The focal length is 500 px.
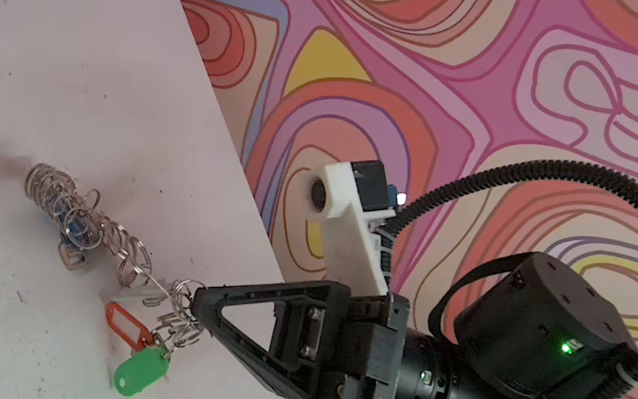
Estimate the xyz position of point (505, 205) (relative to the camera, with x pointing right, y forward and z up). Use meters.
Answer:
(0.212, 0.693, -0.011)

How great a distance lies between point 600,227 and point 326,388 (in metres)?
0.507

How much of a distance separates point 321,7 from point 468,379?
0.509 meters

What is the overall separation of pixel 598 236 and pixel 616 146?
0.310 feet

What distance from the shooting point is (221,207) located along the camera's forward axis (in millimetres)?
583

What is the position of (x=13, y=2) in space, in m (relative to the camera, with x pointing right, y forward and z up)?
(-0.237, 0.358, 0.146)

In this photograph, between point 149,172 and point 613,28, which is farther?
point 613,28

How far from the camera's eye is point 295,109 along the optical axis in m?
0.732

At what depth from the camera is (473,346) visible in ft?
1.034

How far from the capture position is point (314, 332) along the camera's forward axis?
29.0 cm

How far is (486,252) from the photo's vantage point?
0.707 meters

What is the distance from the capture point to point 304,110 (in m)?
0.730

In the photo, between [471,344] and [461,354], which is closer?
[471,344]

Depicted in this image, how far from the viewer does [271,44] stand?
2.383 feet

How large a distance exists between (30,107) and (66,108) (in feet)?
0.132

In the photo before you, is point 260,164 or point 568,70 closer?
point 568,70

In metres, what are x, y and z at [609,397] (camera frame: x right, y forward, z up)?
(0.139, 0.292, -0.095)

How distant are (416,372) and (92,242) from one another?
0.220 m

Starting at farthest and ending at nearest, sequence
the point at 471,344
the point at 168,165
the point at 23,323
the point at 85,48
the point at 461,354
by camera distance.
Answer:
the point at 168,165
the point at 85,48
the point at 461,354
the point at 471,344
the point at 23,323

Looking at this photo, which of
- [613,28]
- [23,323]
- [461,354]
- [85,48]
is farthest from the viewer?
[613,28]

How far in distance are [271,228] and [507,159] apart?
12.17 inches

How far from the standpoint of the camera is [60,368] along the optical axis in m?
0.290

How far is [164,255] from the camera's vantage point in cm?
44.2
